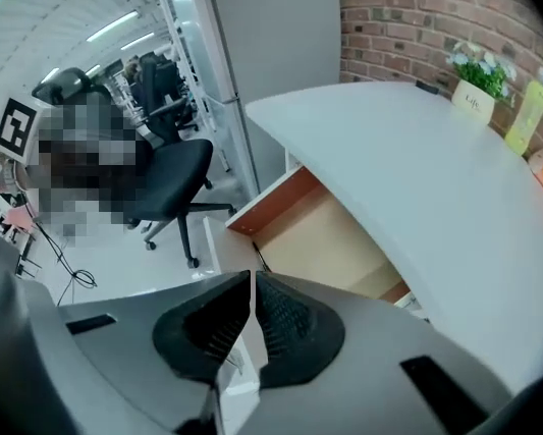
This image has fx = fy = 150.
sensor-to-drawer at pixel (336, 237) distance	31.5 cm.
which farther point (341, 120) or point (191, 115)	Point (191, 115).
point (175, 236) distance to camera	99.8 cm.
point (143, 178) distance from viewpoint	61.5 cm.
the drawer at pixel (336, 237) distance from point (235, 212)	75.7 cm.
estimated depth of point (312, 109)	17.2 cm.
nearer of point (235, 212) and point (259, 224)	Point (259, 224).
